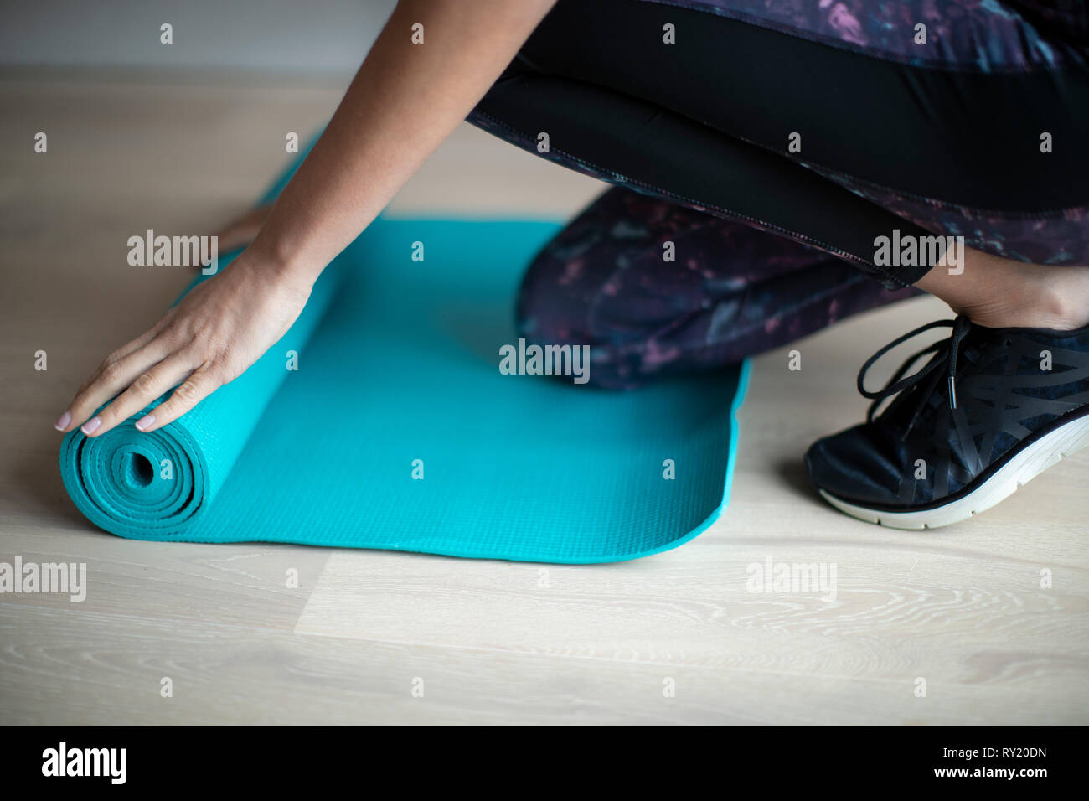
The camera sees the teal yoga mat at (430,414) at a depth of 97.3 centimetres.
